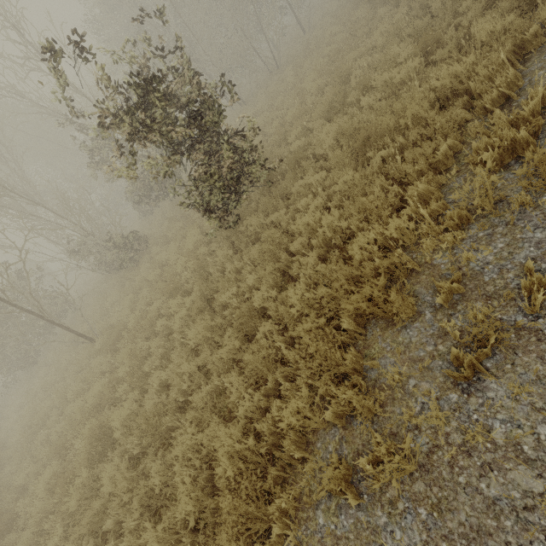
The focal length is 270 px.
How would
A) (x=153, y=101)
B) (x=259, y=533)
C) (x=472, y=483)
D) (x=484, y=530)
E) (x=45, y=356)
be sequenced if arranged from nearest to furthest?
1. (x=484, y=530)
2. (x=472, y=483)
3. (x=259, y=533)
4. (x=153, y=101)
5. (x=45, y=356)

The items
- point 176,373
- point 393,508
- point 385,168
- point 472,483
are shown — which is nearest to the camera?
point 472,483

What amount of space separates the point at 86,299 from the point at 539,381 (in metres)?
19.8

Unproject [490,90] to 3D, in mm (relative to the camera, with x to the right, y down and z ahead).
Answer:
(3465, -2909, 4340)

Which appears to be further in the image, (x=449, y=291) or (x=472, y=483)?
(x=449, y=291)

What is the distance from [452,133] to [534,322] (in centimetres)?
339

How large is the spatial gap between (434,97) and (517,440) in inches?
233

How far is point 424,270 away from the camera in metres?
3.56

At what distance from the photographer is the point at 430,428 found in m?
2.57

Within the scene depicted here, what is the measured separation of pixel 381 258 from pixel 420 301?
72 centimetres

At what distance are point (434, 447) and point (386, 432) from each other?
0.43 metres

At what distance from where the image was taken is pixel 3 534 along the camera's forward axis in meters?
6.69

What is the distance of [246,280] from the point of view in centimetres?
614

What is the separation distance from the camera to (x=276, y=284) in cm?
554

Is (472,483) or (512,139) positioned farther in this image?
(512,139)

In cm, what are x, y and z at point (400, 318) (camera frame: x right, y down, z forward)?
(148, 53, 316)

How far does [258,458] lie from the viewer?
3607 millimetres

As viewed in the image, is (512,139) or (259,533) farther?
(512,139)

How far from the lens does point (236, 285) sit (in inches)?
249

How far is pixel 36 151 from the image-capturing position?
24.2m

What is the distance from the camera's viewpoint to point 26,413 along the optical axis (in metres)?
10.7

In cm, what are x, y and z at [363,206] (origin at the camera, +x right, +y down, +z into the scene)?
(157, -115, 471)

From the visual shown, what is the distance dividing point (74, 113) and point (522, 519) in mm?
7645
